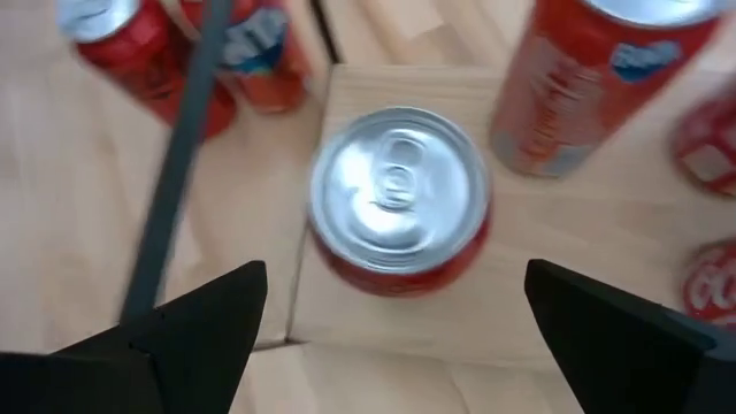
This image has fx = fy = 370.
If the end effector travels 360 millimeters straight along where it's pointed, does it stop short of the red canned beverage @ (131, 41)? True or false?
False.
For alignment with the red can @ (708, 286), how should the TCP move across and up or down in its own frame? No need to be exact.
The gripper should go 16 centimeters right and 4 centimeters down.
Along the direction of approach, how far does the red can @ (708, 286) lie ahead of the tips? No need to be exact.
About 6 centimeters along the axis.
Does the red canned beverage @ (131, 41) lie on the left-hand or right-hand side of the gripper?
For the red canned beverage @ (131, 41), it's left.
